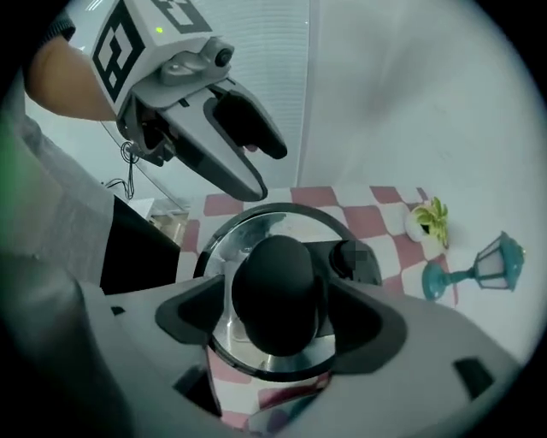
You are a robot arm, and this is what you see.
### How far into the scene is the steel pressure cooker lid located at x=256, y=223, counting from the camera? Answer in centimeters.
15.7cm

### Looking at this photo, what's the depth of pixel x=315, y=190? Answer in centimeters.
24.4cm

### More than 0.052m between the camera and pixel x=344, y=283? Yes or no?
Yes

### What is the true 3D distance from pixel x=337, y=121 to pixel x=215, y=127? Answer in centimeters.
62.1cm

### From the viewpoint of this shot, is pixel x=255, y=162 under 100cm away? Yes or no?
Yes

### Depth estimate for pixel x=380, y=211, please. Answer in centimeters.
21.1cm

